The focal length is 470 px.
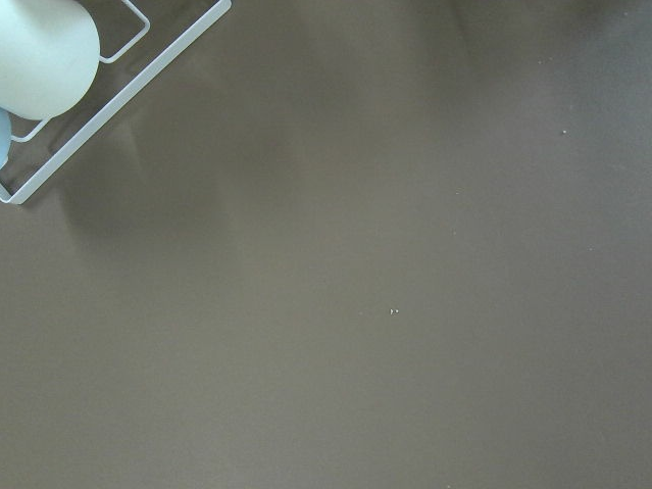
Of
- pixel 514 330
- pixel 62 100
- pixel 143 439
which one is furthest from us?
pixel 143 439

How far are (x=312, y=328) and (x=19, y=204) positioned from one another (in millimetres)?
246

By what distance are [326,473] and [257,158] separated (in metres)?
0.237

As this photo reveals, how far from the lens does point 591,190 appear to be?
33.3 cm

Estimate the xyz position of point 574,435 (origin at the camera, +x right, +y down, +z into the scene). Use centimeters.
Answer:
(17.6, 13.5, 33.3)

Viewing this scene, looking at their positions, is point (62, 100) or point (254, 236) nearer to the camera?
point (62, 100)

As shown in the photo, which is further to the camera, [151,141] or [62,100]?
[151,141]

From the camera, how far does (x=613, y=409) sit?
33.1cm

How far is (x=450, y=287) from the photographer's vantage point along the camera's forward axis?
0.341m

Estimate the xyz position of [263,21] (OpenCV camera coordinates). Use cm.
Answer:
(-4.6, -16.5, 35.2)

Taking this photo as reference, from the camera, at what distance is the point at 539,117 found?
336 millimetres

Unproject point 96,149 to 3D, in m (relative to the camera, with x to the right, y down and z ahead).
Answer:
(-0.175, -0.072, 0.363)

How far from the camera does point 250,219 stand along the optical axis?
1.157ft

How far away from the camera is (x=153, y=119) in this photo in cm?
35.9

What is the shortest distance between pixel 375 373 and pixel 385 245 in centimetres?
9.3

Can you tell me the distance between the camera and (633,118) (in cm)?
33.1

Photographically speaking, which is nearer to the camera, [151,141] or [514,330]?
[514,330]

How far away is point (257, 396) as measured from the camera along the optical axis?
0.352 meters

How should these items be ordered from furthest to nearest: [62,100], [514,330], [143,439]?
1. [143,439]
2. [514,330]
3. [62,100]

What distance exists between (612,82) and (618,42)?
0.093 feet

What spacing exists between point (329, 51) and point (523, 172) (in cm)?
16.5

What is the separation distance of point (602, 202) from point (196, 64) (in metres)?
0.310

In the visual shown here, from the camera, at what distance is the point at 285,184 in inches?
13.80
